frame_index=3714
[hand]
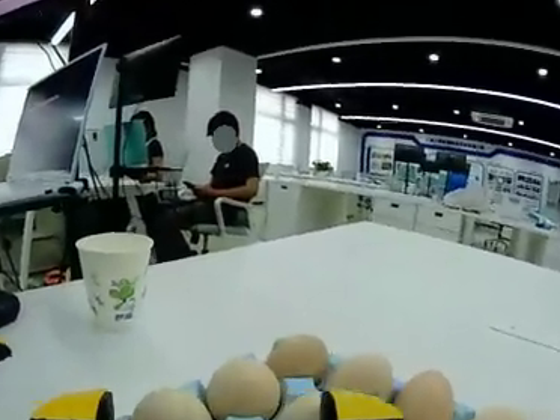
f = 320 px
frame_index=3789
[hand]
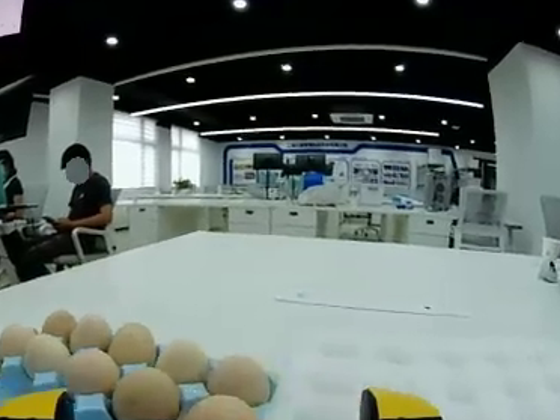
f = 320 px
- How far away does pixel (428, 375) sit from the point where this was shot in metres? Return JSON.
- {"value_m": 0.21}
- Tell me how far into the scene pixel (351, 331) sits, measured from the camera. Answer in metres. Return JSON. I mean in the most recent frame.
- {"value_m": 0.36}
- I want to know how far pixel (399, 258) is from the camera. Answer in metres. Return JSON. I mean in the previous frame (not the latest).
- {"value_m": 0.64}
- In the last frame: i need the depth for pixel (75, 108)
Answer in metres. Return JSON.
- {"value_m": 3.60}
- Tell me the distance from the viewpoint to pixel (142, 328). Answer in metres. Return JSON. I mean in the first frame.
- {"value_m": 0.26}
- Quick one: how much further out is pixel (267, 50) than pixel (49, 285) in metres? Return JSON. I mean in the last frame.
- {"value_m": 3.42}
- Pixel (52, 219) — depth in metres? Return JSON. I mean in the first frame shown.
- {"value_m": 2.89}
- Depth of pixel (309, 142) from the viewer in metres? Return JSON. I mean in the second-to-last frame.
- {"value_m": 6.30}
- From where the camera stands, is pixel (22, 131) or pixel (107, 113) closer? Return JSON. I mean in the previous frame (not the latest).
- {"value": "pixel (22, 131)"}
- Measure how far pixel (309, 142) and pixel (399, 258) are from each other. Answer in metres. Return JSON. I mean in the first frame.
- {"value_m": 5.85}
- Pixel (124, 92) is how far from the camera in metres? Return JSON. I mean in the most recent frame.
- {"value_m": 5.01}
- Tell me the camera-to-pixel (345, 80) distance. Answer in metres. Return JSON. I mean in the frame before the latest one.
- {"value_m": 5.29}
